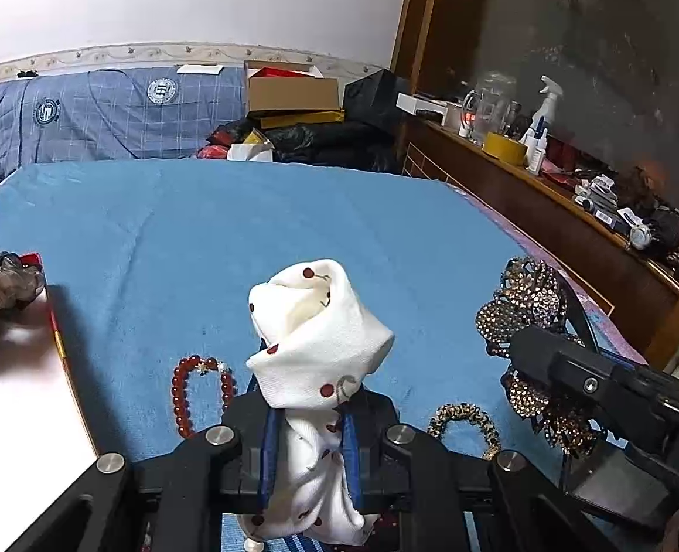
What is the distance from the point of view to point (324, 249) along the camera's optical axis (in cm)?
39.4

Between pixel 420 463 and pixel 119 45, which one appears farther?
pixel 119 45

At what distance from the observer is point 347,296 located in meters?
0.088

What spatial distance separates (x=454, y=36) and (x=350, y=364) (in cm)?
150.8

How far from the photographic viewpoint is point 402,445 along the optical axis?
7.5cm

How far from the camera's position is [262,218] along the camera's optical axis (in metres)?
0.427

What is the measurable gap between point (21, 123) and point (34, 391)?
167.8 cm

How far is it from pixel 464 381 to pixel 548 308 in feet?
0.525

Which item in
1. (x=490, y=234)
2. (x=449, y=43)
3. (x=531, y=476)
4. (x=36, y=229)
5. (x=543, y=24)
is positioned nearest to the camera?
(x=531, y=476)

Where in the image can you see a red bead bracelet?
(196, 395)

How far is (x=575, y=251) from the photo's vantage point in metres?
0.588

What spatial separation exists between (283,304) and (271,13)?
182.1 centimetres

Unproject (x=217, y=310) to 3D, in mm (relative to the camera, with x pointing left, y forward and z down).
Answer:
(98, 278, 28)

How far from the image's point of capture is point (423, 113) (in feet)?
3.530

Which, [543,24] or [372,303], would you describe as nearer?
[372,303]

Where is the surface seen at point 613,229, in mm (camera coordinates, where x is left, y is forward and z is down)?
(-487, 497, -79)

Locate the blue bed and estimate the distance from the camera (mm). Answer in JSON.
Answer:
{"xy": [290, 225], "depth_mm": 425}

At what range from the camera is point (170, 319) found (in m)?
0.256

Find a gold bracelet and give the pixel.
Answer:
(463,422)

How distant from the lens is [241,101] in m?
1.344
